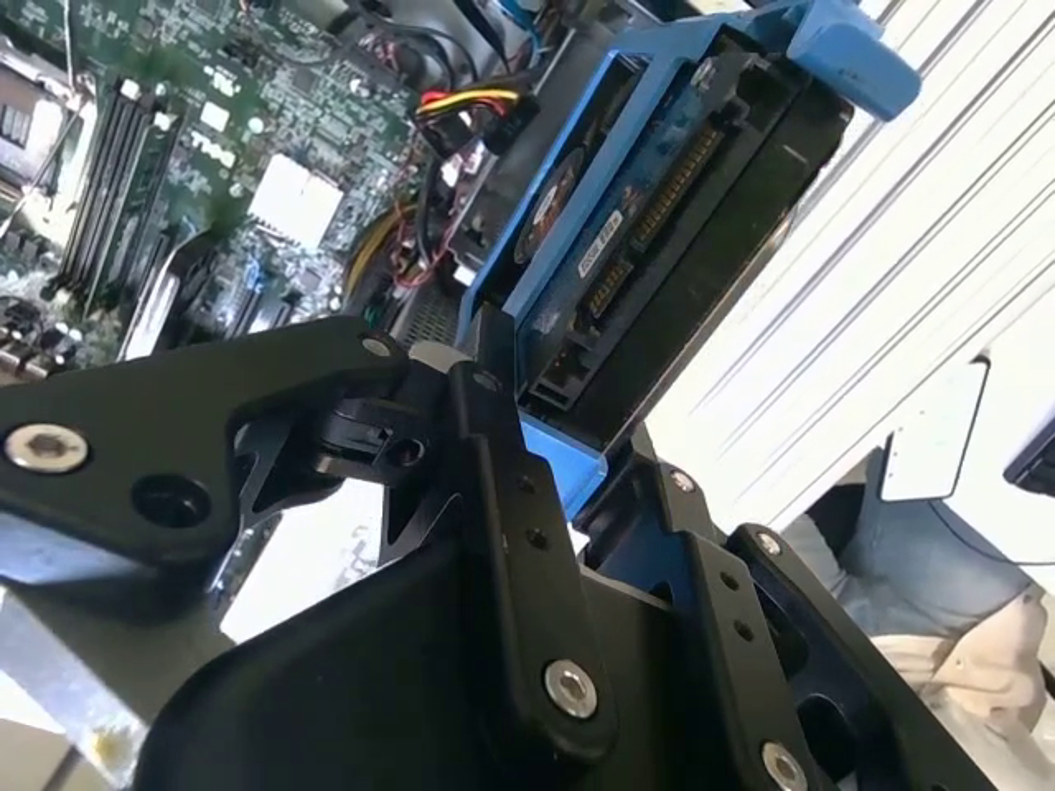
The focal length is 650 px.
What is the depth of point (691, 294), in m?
0.115
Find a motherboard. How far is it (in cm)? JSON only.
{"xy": [233, 155], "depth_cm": 38.4}
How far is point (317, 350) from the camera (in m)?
0.098
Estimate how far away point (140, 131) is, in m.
0.370
